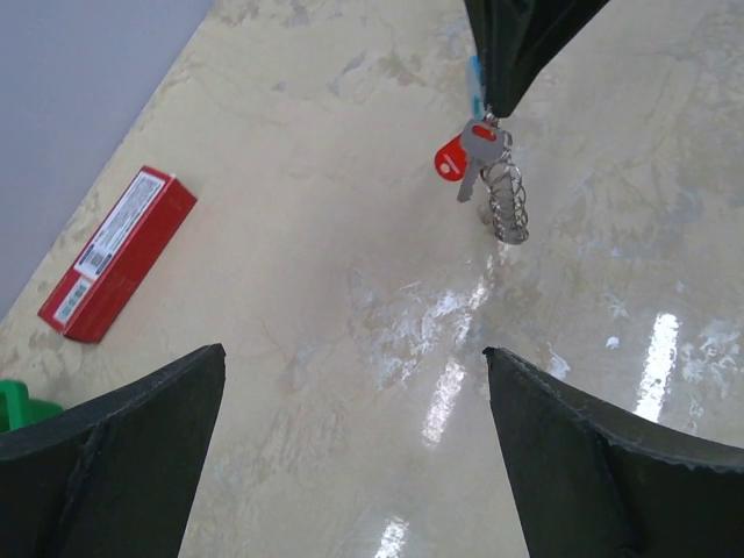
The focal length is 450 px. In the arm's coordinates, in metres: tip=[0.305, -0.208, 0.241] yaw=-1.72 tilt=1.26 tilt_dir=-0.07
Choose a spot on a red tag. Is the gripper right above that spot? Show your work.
Red tag: pixel (450, 159)
Where the gripper would land: (442, 428)
Offset right in the picture: about 0.031 m
Offset up in the picture: about 0.143 m
Picture right, in the arm's axes = (cos(yaw), sin(yaw)) = (cos(-1.72), sin(-1.72)) = (-0.149, -0.989)
Picture up, in the arm's axes = (-sin(yaw), cos(yaw)) = (0.989, -0.149)
Move = offset right * picture right + offset up * picture up = 0.031 * (-0.149, -0.989) + 0.143 * (0.989, -0.149) = (0.137, -0.052) m
New position = tip + move = (0.305, -0.208) + (0.137, -0.052) = (0.442, -0.260) m
Length of the move = sqrt(0.137^2 + (-0.052)^2) = 0.147 m
Lined up (within 0.02 m)? 0.147 >= 0.02, so no
